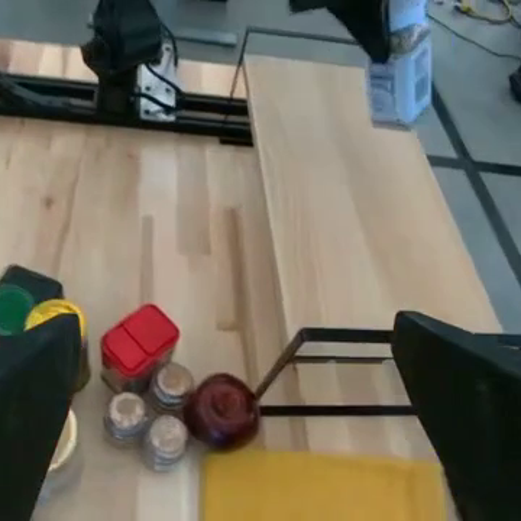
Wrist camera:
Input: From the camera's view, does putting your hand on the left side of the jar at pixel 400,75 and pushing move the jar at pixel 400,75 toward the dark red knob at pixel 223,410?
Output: no
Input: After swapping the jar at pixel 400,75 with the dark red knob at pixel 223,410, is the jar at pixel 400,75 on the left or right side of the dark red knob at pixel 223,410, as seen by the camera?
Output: left
